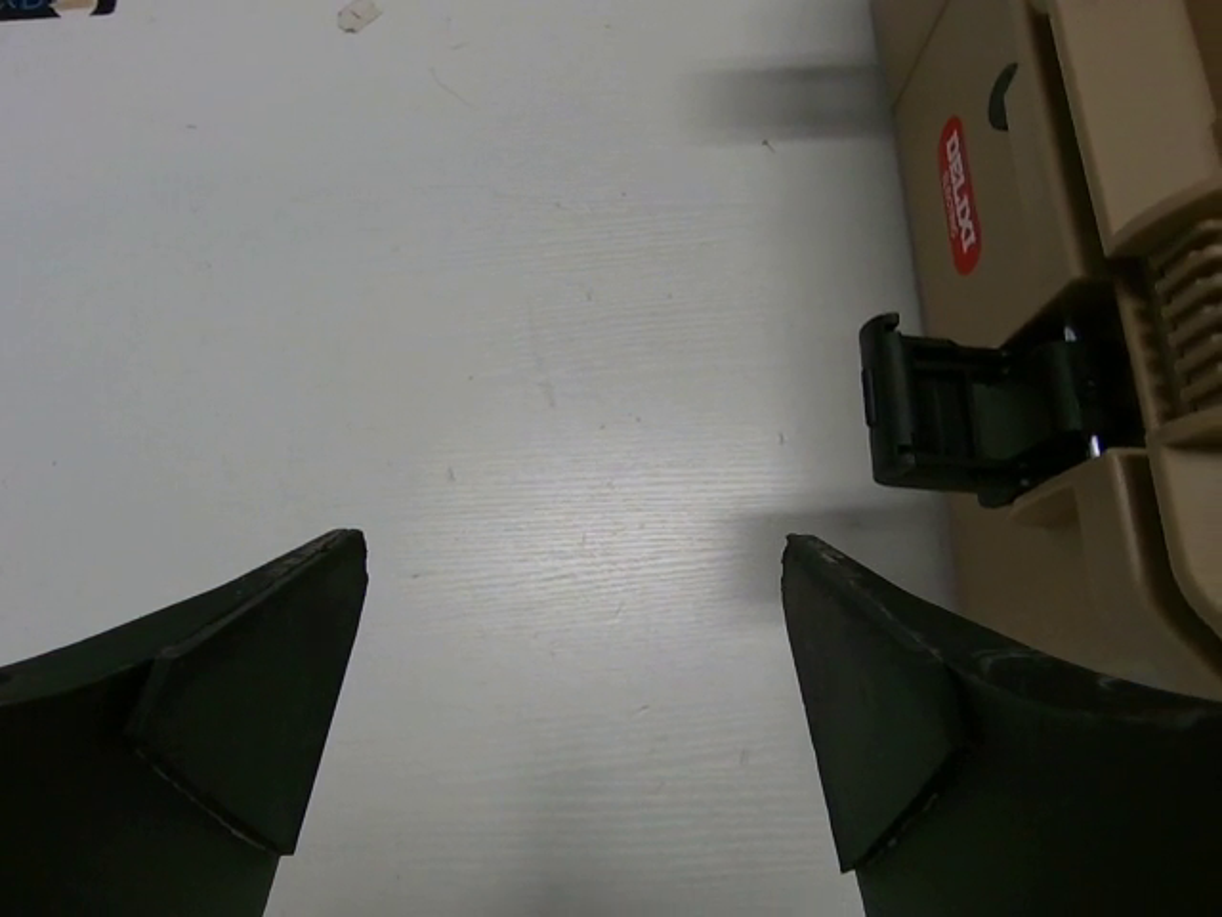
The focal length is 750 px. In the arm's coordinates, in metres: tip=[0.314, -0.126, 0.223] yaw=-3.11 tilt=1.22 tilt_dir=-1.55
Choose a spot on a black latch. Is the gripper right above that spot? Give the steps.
Black latch: pixel (982, 421)
Going straight down, the gripper lands at: (575, 652)
Error right in the picture ~ 0.129 m
Error up in the picture ~ 0.058 m
Picture right, in the arm's axes = (cos(yaw), sin(yaw)) = (cos(-3.11), sin(-3.11)) = (-1.000, -0.032)
Picture up, in the arm's axes = (-sin(yaw), cos(yaw)) = (0.032, -1.000)
Move = error right * picture right + error up * picture up = 0.129 * (-1.000, -0.032) + 0.058 * (0.032, -1.000) = (-0.127, -0.062) m
New position = tip + move = (0.314, -0.126) + (-0.127, -0.062) = (0.187, -0.188) m
Length of the move = sqrt((-0.127)**2 + (-0.062)**2) = 0.141 m
Lined up (within 0.02 m)? 0.141 >= 0.02, so no
